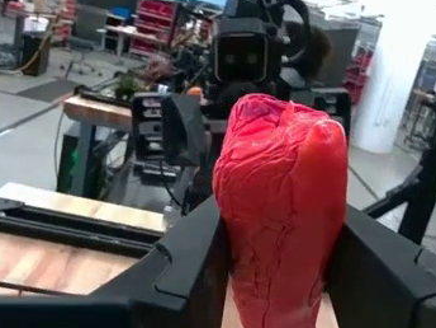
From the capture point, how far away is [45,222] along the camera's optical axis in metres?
0.733

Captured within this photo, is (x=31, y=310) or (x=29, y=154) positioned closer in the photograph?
(x=31, y=310)

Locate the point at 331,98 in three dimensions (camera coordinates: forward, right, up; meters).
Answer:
(0.363, 0.103, 0.059)

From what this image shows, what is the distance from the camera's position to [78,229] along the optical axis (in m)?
0.739

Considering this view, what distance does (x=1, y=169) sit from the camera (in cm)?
288.6

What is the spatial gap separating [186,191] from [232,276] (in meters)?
0.602

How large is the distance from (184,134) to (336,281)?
0.234 m

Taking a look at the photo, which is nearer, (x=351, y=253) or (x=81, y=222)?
(x=351, y=253)

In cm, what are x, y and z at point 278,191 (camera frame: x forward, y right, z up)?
(8.3, 1.2, -0.5)

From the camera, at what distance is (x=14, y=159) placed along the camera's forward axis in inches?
121.34

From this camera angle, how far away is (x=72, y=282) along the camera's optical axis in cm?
61.6

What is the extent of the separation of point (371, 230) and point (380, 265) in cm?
1.3

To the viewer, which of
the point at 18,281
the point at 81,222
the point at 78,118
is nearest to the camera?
the point at 18,281

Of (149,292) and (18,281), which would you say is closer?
(149,292)

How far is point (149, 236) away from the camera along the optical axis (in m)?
0.756

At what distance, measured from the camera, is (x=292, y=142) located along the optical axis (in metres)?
0.084

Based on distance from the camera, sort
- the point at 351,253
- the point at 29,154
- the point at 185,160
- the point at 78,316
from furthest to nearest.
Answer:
the point at 29,154, the point at 185,160, the point at 351,253, the point at 78,316

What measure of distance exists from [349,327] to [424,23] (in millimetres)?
4913

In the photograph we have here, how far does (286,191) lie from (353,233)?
0.016 meters

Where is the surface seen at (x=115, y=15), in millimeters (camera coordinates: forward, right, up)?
(5081, -1258, 1834)

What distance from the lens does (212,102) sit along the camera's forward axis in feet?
1.143

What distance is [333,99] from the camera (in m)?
0.363
